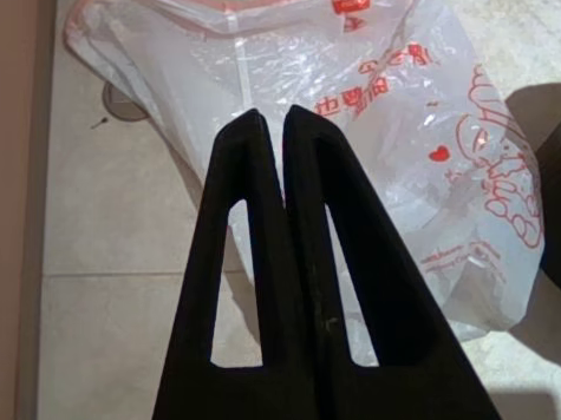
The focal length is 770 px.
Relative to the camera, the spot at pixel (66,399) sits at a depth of 64.0 cm.
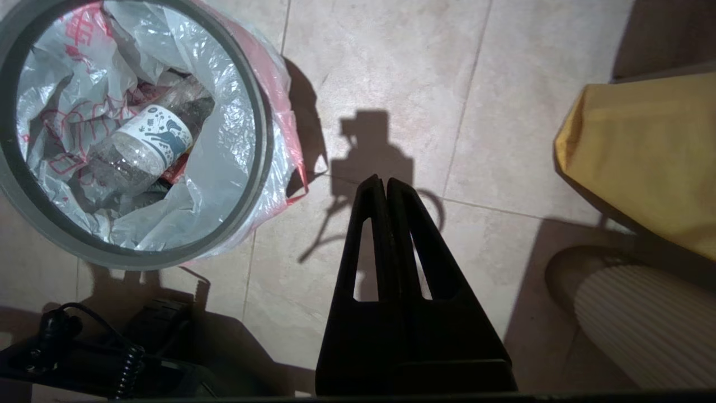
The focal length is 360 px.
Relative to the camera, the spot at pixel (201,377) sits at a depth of 47.3 cm.
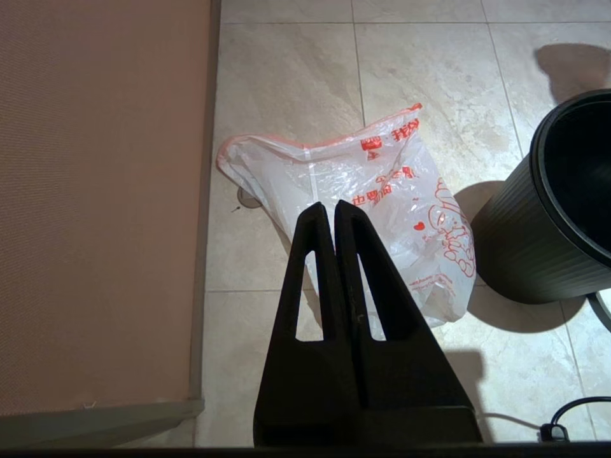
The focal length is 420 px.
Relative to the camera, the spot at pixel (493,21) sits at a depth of 101.1 cm.
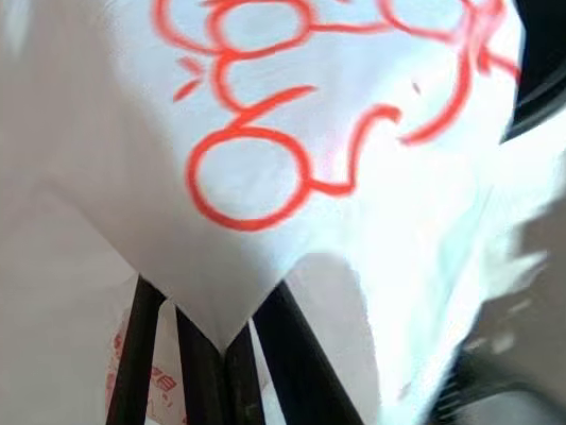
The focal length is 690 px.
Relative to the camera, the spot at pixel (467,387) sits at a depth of 54.6 cm.
